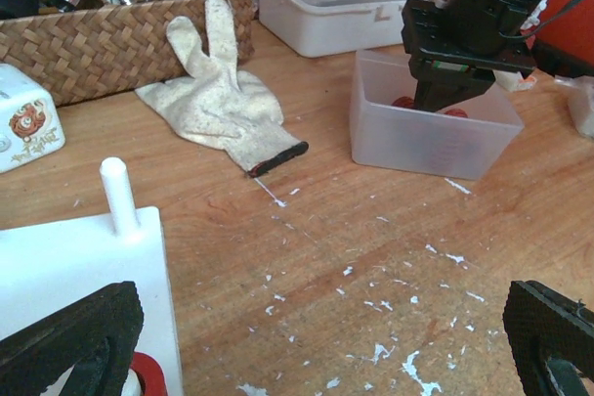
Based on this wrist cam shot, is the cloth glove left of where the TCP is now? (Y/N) Y
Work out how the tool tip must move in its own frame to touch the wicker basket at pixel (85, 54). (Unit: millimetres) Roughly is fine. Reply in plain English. 214 mm left, 16 mm up and 275 mm forward, relative to the hand.
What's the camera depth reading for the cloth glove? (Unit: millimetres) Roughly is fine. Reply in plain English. That's 371 mm.
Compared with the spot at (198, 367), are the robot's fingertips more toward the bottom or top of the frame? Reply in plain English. The robot's fingertips are closer to the top edge than the spot at (198, 367).
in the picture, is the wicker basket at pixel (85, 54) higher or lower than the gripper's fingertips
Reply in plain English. The wicker basket at pixel (85, 54) is higher in the picture.
